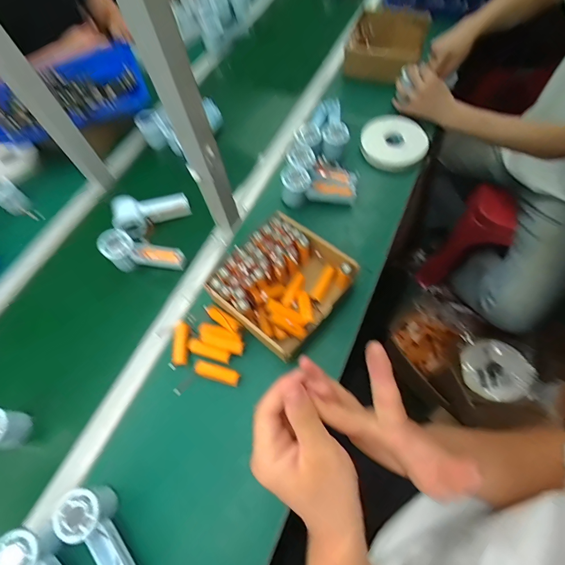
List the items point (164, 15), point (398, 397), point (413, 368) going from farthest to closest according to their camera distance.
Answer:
point (413, 368) > point (164, 15) > point (398, 397)

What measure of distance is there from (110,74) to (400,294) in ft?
3.482

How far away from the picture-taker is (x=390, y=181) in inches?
27.20

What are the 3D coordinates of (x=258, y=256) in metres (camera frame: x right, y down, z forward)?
(-0.041, -0.045, 0.568)

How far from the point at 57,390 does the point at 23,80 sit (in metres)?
0.601

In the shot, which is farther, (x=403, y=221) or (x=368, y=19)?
(x=403, y=221)

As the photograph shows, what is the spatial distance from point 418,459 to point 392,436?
0.087ft

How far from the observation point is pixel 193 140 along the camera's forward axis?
0.469 metres

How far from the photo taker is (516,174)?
0.946 meters

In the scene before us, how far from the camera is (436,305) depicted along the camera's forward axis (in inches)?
44.71

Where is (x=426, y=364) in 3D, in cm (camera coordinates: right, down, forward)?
(50.0, 28.5, 113.2)

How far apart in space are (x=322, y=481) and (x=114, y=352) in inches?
24.85

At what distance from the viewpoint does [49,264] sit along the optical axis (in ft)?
2.207

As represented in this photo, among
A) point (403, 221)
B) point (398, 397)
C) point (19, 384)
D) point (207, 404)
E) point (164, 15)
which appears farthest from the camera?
point (403, 221)

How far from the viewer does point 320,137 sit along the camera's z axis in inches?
27.81

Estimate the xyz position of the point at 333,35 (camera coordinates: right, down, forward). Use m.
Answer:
(0.175, -0.845, 1.115)

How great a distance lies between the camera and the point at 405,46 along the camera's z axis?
2.539 ft

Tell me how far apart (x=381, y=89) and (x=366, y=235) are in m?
0.427

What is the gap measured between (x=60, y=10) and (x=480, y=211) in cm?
141.3

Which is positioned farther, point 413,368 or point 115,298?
point 413,368

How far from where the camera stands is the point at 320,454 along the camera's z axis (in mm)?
257

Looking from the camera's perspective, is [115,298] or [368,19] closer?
[115,298]

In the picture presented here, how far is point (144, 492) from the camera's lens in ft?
1.597
